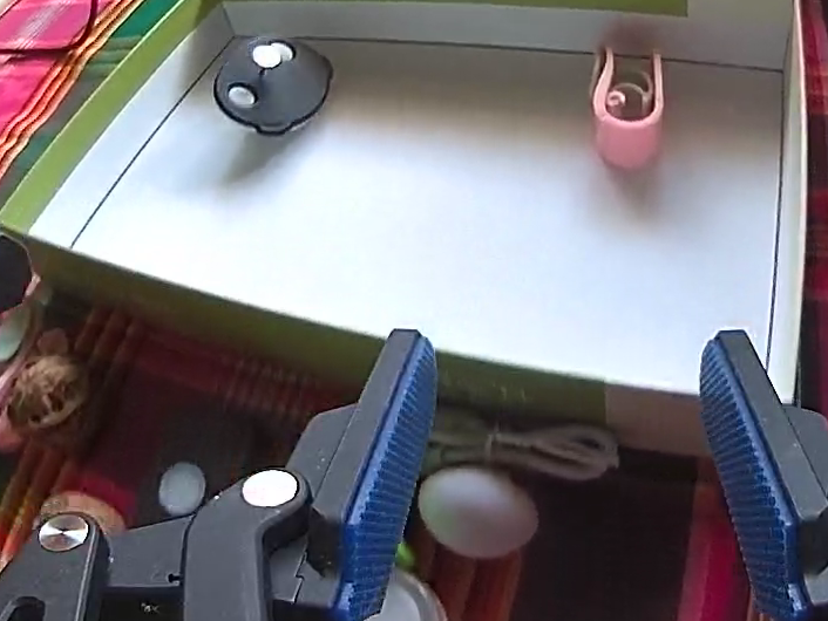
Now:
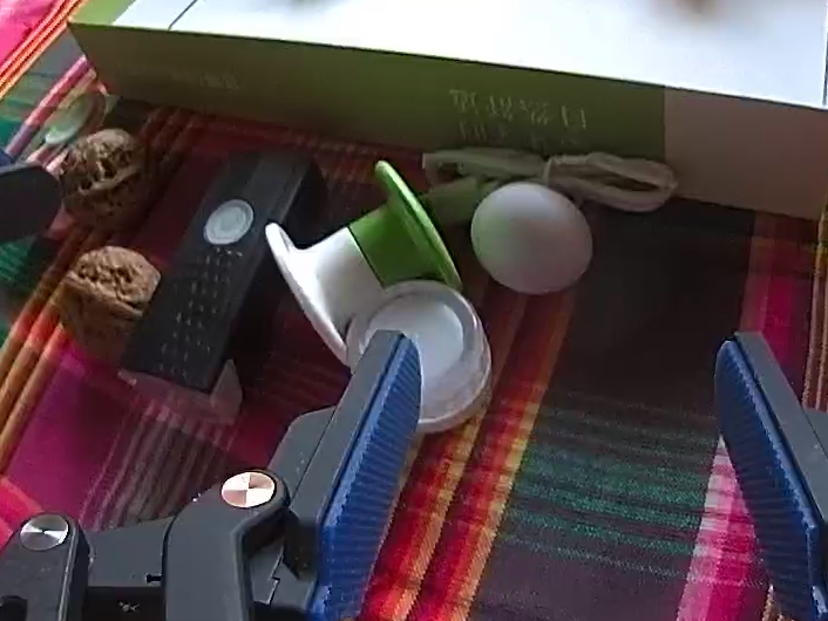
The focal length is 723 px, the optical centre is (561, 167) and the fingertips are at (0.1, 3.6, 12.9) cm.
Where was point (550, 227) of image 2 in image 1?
[495, 507]
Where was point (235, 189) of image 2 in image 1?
[185, 451]
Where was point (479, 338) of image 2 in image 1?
[433, 610]
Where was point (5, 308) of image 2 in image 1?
out of view
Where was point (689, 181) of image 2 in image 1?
[631, 437]
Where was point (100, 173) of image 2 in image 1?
[47, 407]
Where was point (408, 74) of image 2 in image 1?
[341, 342]
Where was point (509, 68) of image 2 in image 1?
[445, 353]
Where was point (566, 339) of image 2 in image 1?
[516, 596]
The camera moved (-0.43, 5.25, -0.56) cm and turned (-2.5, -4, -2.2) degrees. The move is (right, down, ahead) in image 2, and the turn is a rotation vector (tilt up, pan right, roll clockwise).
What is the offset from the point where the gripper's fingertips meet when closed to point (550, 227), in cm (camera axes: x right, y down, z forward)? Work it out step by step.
Match in image 1: (495, 507)
Lens distortion: too large to triangulate
Estimated depth ~ 14.3 cm
Right of the camera = (x - centre x) * depth / focal length = (550 - 561) * 14.3 / 723 = -0.2 cm
Down from the camera = (y - centre y) * depth / focal length = (227 - 167) * 14.3 / 723 = 1.2 cm
Offset = (right, down, depth) - fingertips = (-0.2, 1.2, 14.3) - (0.1, 3.6, 12.9) = (-0.3, -2.4, 1.4) cm
Between the fingers? no
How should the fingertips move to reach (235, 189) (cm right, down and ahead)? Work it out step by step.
Match in image 1: (185, 451)
Lens distortion: too large to triangulate
Estimated depth ~ 16.1 cm
Right of the camera ~ -7.8 cm
Down from the camera ~ 0.5 cm
Offset = (right, down, depth) - fingertips = (-7.8, 0.5, 16.1) - (0.1, 3.6, 12.9) = (-7.9, -3.1, 3.2) cm
Between the fingers? no
